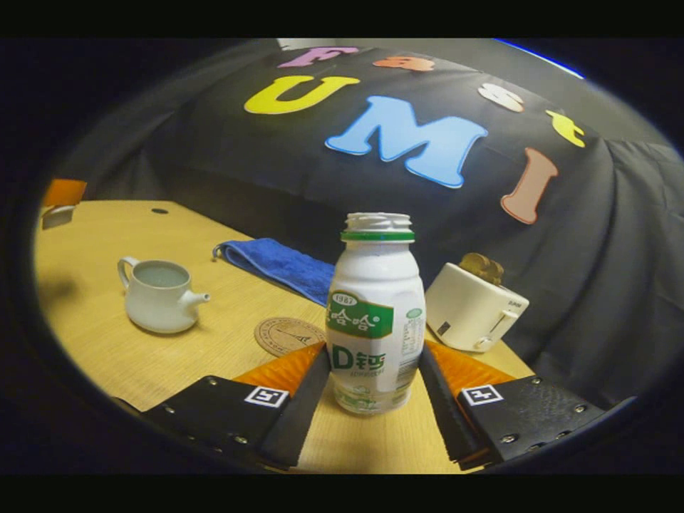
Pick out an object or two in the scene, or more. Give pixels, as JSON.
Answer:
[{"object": "blue towel", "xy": [273, 263]}, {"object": "round coaster", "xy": [288, 335]}, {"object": "white teapot", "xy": [157, 296]}, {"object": "white toaster", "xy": [474, 308]}, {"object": "wooden table", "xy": [116, 335]}]

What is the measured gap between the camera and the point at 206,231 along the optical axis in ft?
1.606

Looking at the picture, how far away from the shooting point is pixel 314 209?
0.517m

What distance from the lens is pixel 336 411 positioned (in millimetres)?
146

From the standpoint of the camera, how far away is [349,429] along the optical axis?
12.5 cm

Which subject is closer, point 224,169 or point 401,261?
point 401,261

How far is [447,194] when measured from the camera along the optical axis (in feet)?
1.455

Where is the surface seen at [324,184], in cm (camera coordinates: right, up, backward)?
(-4.5, 20.0, -49.6)

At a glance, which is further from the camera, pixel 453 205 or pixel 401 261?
pixel 453 205

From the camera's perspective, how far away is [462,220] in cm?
45.1

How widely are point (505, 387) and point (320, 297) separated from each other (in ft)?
1.058

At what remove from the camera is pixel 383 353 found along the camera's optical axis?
10.4 centimetres

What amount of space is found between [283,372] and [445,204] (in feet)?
1.635

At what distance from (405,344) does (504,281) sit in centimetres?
53.3

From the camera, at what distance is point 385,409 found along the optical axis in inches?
4.45

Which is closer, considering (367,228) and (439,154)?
(367,228)

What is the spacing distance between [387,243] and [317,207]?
0.438 metres

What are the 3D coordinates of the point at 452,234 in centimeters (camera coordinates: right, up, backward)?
(26.1, 6.4, -46.7)
